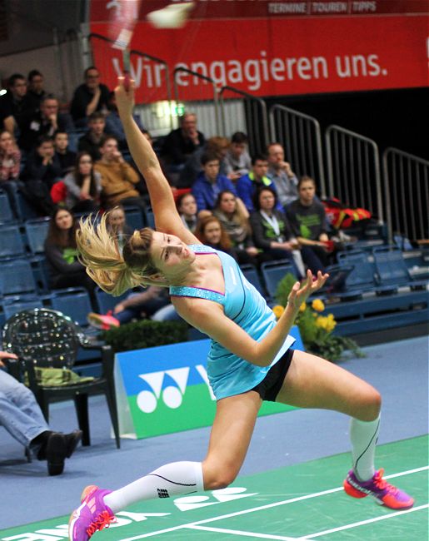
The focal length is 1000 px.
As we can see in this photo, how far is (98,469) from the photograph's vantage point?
6938 millimetres

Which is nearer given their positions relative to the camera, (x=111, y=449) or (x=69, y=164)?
(x=111, y=449)

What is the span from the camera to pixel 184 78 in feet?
49.5

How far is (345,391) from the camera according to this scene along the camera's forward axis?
4598mm

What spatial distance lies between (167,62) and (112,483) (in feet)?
31.6

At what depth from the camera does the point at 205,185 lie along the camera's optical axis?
1190 centimetres

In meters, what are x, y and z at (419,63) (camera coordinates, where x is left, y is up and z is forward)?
(-3.49, 3.52, 17.06)

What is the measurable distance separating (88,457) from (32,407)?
0.72 meters

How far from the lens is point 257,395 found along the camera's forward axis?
14.8 ft

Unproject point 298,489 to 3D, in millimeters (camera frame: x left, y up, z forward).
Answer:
(-506, -1319, 6023)

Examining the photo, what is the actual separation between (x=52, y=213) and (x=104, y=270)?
653 centimetres

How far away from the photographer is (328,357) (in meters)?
10.3

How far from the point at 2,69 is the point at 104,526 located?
36.5 ft

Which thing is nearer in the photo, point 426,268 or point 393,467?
point 393,467

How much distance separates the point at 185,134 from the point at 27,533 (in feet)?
27.9

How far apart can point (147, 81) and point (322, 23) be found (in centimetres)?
332

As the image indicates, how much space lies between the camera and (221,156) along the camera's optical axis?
508 inches

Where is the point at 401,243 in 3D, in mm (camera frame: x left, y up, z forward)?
(-2636, 382, 14156)

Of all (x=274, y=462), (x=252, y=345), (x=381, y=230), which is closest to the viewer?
(x=252, y=345)

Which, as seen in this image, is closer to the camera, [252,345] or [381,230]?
[252,345]

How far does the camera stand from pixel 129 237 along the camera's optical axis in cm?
458

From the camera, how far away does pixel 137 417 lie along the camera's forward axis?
782 centimetres

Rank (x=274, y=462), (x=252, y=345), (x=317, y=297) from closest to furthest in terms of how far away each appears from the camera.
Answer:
(x=252, y=345)
(x=274, y=462)
(x=317, y=297)
